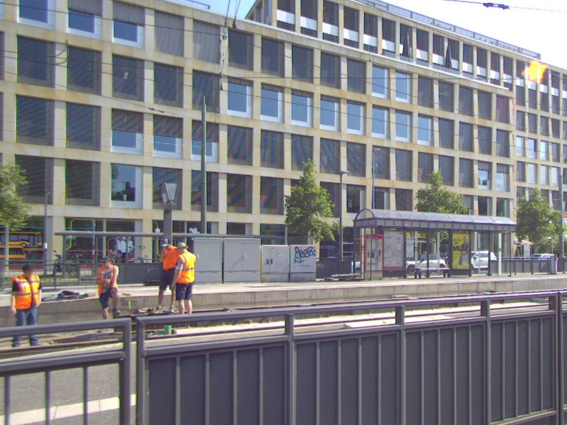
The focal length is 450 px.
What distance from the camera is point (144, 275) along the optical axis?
16874mm

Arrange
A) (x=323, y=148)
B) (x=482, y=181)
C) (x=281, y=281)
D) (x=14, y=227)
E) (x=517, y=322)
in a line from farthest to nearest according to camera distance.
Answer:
(x=482, y=181), (x=323, y=148), (x=14, y=227), (x=281, y=281), (x=517, y=322)

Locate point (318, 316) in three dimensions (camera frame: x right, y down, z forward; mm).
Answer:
(878, 2424, 10775)

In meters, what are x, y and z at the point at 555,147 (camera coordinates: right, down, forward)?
(44.02, -10.34, 68.08)

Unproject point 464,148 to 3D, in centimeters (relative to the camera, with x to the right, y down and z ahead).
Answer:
(1929, -657, 4595)

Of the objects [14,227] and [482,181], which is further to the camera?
[482,181]

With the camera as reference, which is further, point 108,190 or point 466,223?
point 108,190

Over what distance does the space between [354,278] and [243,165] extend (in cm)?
2214

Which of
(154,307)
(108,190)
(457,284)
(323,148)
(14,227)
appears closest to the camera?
(154,307)

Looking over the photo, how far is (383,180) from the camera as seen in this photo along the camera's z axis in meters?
41.8

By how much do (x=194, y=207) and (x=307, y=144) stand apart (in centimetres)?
1107

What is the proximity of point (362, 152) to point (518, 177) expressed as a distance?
120 ft

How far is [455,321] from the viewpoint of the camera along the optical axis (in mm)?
6694

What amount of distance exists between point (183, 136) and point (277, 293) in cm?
2422

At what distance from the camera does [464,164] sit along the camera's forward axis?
151ft

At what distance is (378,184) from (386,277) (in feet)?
84.8

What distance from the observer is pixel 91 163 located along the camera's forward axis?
33.2 metres

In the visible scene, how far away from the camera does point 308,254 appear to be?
18.5m

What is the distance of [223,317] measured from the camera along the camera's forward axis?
1050 cm

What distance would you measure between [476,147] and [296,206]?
27.5 meters

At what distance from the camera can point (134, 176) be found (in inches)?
1344

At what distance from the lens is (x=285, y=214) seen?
31326 mm
